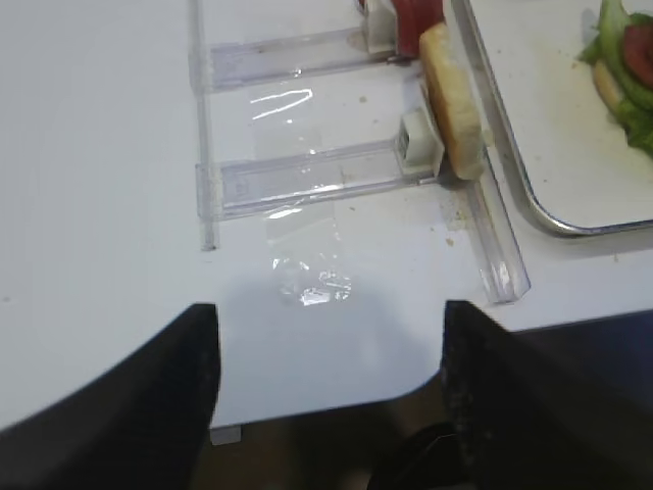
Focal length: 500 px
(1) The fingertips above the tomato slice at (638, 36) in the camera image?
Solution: No.
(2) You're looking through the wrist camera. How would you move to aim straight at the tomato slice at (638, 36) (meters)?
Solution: 0.193 m to the right, 0.063 m up.
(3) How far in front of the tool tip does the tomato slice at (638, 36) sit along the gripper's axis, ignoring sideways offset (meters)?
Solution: About 0.227 m.
